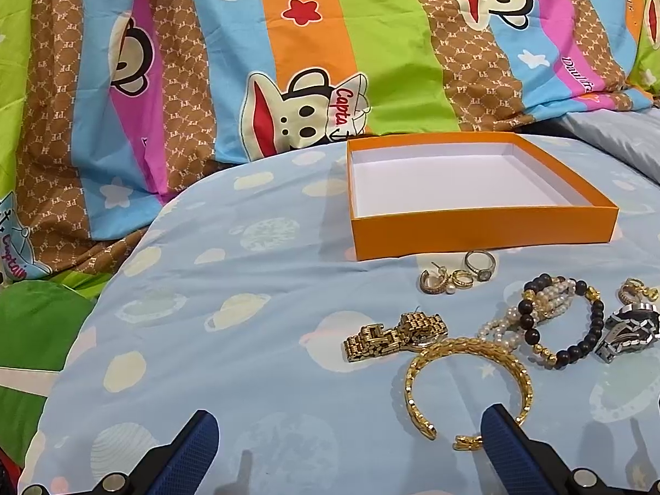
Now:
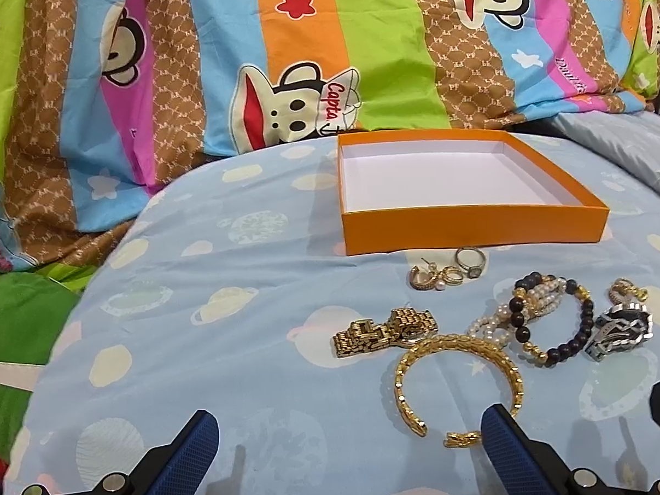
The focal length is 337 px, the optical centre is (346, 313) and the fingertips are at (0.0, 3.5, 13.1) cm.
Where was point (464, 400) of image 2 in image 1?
[474, 403]
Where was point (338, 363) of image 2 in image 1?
[349, 368]
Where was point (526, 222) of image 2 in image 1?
[536, 224]
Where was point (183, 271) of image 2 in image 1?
[196, 278]
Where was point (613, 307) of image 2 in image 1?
[623, 307]
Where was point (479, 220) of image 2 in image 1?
[489, 223]
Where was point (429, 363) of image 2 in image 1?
[440, 366]
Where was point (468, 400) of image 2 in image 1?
[478, 403]
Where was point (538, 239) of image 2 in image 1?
[548, 241]
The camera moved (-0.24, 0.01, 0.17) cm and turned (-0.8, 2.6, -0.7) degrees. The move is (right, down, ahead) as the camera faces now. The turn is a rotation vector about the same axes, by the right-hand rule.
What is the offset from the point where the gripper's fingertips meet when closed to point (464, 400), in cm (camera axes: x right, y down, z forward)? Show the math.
Same point in image 1: (474, 403)
Lens distortion: small
Without the rotation = (474, 403) rotated by (0.8, -2.6, 0.7) degrees = (455, 398)
Parallax in x = 455 - 464 = -9 px, too small to triangulate
Estimated depth ≈ 14.0 cm
Right of the camera ≈ 5.3 cm
Down from the camera ≈ 3.9 cm
Offset = (right, down, depth) - fingertips = (5.3, 3.9, 14.0) - (0.0, 3.5, 13.1) = (5.3, 0.4, 0.9) cm
Between the fingers? no
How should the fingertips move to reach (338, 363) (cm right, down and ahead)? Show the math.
Same point in image 1: (349, 368)
Lens distortion: small
Without the rotation = (349, 368) rotated by (0.8, -2.6, 0.7) degrees = (333, 363)
Parallax in x = 333 - 338 = -5 px, too small to triangulate
Estimated depth ≈ 16.3 cm
Right of the camera = (x - centre x) × depth / focal length = (338 - 346) × 16.3 / 337 = -0.4 cm
Down from the camera = (y - centre y) × depth / focal length = (363 - 313) × 16.3 / 337 = 2.4 cm
Offset = (right, down, depth) - fingertips = (-0.4, 2.4, 16.3) - (0.0, 3.5, 13.1) = (-0.4, -1.1, 3.2) cm
Between the fingers? no
